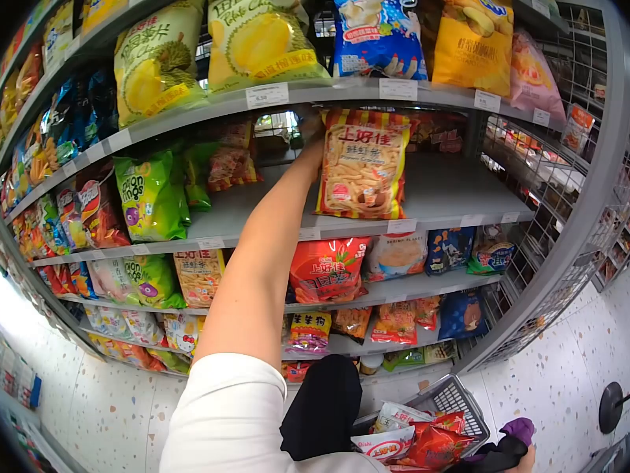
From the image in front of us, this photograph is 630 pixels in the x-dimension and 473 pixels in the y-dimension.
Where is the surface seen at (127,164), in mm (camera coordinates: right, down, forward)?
(-355, -133, 339)

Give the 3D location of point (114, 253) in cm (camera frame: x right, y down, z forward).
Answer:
(-45.6, 3.7, 41.0)

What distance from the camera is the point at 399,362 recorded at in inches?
32.30

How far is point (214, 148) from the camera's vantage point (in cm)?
51.6

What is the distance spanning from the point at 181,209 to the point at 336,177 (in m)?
0.316

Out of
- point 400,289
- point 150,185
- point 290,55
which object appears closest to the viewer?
point 290,55

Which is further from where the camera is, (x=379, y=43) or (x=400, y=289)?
(x=400, y=289)

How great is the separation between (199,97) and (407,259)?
521 millimetres

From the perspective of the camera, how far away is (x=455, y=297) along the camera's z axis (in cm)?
62.7

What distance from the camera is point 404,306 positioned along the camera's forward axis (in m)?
0.664

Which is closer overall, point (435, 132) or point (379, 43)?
point (379, 43)

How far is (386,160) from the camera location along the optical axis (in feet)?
1.113

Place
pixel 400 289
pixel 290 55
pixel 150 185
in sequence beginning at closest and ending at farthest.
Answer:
pixel 290 55, pixel 150 185, pixel 400 289

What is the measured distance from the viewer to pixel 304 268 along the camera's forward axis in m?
0.415

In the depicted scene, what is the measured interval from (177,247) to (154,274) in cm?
15.7

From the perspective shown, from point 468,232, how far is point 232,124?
0.643m

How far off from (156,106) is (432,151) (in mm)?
692

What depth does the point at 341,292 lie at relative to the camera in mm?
458

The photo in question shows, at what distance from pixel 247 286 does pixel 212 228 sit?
0.263 metres

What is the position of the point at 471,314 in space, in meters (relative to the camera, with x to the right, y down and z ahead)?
(0.466, 0.234, 0.588)

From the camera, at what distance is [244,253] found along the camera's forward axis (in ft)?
0.819

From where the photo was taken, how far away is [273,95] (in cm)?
25.8
